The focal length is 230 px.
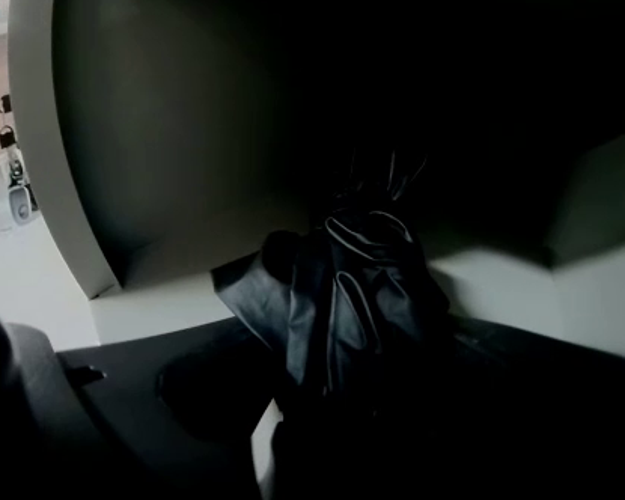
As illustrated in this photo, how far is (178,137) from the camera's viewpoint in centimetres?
13.1

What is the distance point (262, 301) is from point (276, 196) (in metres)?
0.138

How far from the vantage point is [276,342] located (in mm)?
90

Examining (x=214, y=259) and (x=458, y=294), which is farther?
(x=214, y=259)

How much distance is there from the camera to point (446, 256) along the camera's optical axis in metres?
0.169

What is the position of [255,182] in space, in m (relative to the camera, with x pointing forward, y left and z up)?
(0.198, 0.052, 0.058)

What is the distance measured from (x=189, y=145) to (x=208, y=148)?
15mm

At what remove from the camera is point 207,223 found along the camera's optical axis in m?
0.181

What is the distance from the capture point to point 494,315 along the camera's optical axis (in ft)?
0.401

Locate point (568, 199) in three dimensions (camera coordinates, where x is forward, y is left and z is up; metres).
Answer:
(0.130, -0.240, 0.033)

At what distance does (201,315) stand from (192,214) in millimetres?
77

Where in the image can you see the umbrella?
(357, 294)

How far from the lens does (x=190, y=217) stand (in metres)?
0.166

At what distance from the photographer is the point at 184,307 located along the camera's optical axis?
0.133 m

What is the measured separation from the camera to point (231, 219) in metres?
0.189

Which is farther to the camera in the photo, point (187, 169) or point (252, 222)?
point (252, 222)

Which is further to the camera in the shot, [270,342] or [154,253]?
[154,253]

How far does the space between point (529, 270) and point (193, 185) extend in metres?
0.280
